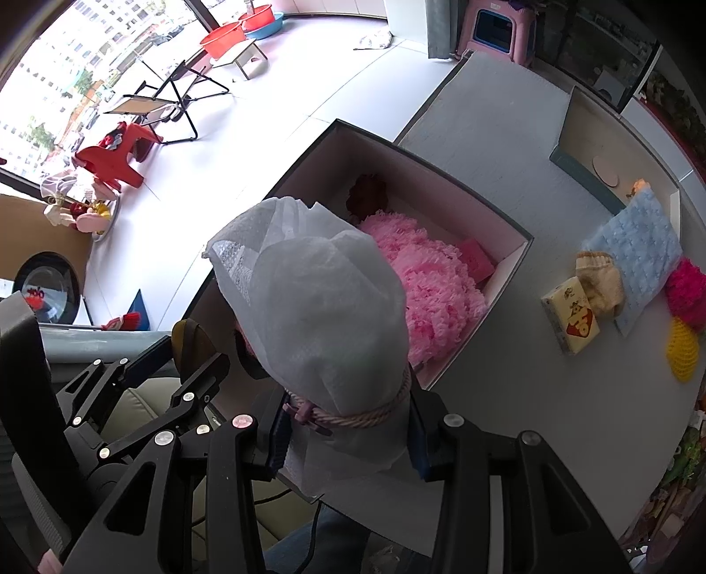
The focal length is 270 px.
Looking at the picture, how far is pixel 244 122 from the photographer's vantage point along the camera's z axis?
1.076 meters

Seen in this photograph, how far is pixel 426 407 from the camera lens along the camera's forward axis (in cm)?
8.6

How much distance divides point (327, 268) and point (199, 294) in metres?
0.196

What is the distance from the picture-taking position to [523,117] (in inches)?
10.52

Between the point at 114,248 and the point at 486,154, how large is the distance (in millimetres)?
1898

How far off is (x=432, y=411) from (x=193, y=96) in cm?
216.3

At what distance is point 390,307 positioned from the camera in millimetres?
81

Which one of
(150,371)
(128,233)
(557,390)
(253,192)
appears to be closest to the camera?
(150,371)

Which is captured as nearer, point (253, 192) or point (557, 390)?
point (557, 390)

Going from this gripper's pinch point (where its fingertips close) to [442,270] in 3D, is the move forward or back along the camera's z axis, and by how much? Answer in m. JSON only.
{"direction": "forward", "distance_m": 0.062}

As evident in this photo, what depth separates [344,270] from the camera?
78 millimetres

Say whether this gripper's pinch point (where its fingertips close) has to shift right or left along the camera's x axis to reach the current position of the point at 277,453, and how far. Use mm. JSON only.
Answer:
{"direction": "left", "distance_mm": 22}

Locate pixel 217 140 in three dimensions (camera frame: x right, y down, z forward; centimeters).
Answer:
(-65.9, -82.5, 110.0)

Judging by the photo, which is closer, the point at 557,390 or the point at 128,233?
the point at 557,390

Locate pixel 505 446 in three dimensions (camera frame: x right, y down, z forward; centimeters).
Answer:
(5.1, 4.6, 6.6)

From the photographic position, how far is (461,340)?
0.175 meters

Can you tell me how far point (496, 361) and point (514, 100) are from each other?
1.274ft

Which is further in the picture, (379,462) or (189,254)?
(189,254)

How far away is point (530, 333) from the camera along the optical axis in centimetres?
24.5

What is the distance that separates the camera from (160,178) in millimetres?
1178

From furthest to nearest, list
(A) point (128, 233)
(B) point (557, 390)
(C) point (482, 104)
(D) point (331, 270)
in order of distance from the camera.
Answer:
(A) point (128, 233), (C) point (482, 104), (B) point (557, 390), (D) point (331, 270)

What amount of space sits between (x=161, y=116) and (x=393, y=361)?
1.940 m

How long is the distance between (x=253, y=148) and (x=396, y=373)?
4.133 ft

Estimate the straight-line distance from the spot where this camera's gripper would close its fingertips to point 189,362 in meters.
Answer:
0.116

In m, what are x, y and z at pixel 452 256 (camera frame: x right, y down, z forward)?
(0.087, -0.037, 0.210)

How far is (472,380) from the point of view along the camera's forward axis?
25.4 cm

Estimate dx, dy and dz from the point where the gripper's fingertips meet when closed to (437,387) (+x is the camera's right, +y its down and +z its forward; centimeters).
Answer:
(9.5, 5.3, 13.2)
